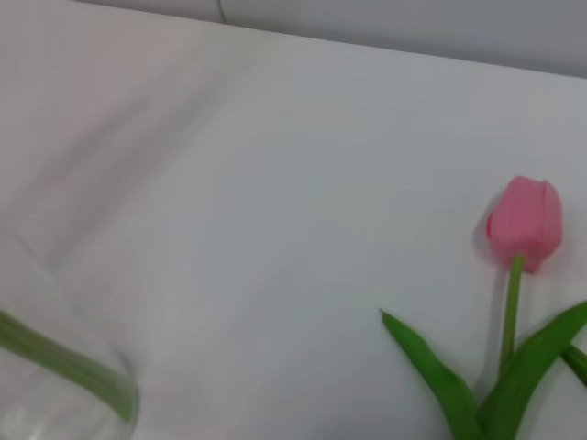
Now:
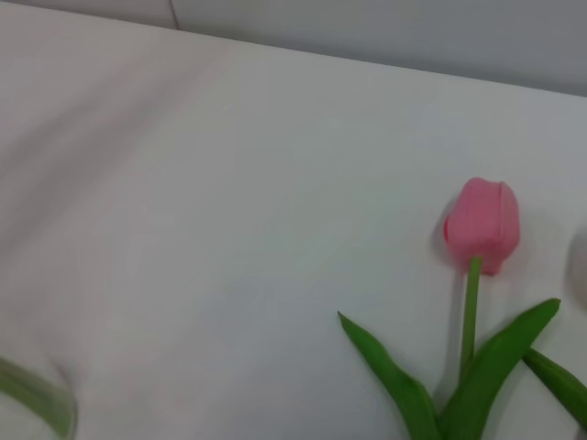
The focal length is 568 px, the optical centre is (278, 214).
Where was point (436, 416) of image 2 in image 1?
[475, 411]
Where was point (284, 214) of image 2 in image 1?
[328, 210]
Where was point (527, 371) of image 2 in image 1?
[565, 367]
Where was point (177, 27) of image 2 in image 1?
[223, 20]
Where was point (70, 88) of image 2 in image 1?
[121, 86]
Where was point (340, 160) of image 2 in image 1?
[383, 157]
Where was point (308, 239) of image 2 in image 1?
[351, 236]
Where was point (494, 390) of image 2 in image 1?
[533, 387]
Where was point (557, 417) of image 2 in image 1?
out of view
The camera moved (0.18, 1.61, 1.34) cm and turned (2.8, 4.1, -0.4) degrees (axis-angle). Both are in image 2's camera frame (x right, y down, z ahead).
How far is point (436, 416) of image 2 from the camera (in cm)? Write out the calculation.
In image 1: (475, 411)
Lens distortion: small
Without the rotation = (475, 411) rotated by (-2.8, -4.1, 0.4) degrees = (432, 439)
Shift in y = 439 − 416 = 23 px
Pixels from centre = 439 − 214 = 225 px
Depth = (focal length × move down − pixels from centre × move ahead) / shift = (568 × 1.61 − 225 × 1.34) / 23 = (914.48 − 301.5) / 23 = 612.98 / 23 = 26.7 cm
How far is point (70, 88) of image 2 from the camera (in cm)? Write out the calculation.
In image 1: (121, 86)
Lens distortion: small
Without the rotation = (121, 86) rotated by (-2.8, -4.1, 0.4) degrees = (79, 111)
Shift in y = 111 − 88 = 23 px
Pixels from centre = 111 − 214 = -103 px
Depth = (focal length × move down − pixels from centre × move ahead) / shift = (568 × 1.61 − (-103) × 1.34) / 23 = (914.48 − (-138.02)) / 23 = 1052.5 / 23 = 45.8 cm
